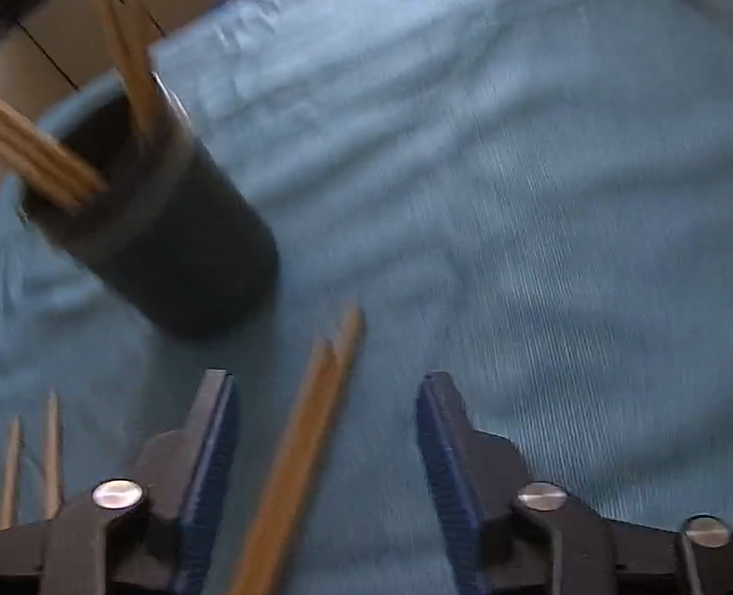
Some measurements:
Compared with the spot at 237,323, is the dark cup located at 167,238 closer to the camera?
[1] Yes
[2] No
[1] Yes
